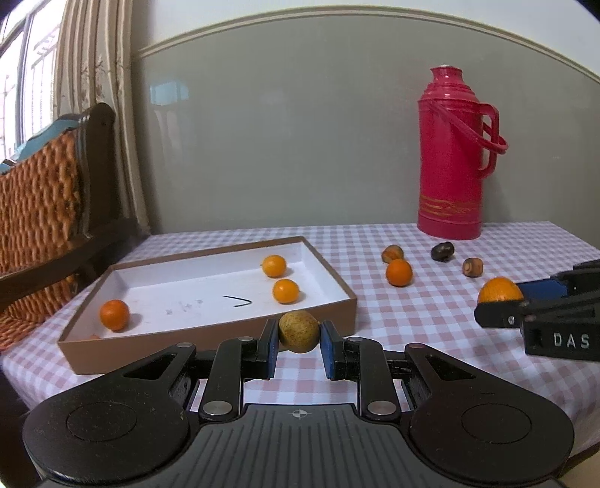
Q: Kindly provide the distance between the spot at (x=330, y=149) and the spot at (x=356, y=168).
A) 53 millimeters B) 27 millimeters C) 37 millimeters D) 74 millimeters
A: D) 74 millimeters
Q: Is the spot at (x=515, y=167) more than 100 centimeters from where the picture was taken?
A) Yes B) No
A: B) No
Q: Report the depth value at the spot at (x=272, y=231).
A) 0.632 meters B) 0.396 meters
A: A) 0.632 meters
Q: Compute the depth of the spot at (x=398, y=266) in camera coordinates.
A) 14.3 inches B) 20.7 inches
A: A) 14.3 inches
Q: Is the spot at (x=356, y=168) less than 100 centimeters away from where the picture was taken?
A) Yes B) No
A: A) Yes
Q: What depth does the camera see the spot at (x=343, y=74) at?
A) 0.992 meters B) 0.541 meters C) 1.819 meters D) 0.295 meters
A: B) 0.541 meters
